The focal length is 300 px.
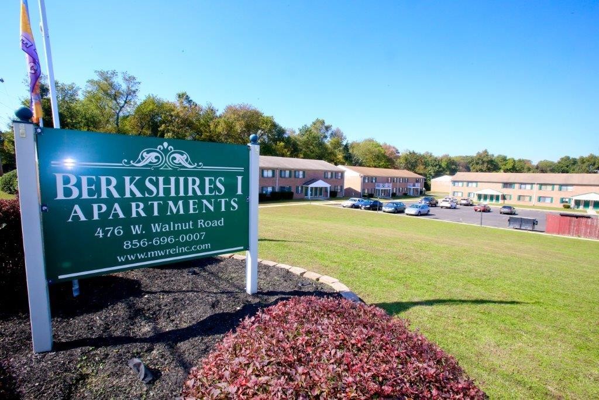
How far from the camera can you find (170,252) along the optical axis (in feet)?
13.1

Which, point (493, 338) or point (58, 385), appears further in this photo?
point (493, 338)

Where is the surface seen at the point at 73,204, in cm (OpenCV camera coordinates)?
(-245, 5, 325)

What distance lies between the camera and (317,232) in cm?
1312

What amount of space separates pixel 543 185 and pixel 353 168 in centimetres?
3341

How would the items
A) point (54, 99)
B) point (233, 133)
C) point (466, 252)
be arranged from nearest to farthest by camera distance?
point (54, 99) → point (466, 252) → point (233, 133)

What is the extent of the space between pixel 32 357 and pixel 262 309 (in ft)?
7.59

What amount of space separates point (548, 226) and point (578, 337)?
24.8 m

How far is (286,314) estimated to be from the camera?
8.68 feet

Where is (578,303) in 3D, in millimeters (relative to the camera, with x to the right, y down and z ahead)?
(5405, 2008, 5801)

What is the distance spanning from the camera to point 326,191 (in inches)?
1881

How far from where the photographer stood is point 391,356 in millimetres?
1963

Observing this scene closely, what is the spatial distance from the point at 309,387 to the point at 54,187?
321 centimetres

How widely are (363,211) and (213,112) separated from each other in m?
35.3

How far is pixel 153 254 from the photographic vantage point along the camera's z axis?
3855 mm

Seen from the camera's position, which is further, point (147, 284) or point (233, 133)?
point (233, 133)

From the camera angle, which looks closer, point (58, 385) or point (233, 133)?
point (58, 385)

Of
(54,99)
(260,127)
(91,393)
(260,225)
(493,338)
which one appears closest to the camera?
(91,393)

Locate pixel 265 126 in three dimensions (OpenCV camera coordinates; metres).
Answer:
(-6.49, -14.12, 57.75)

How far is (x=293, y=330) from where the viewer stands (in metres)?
2.27

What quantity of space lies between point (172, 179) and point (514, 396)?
4527mm

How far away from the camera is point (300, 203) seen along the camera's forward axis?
1395 inches

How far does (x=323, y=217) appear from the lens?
25125 mm
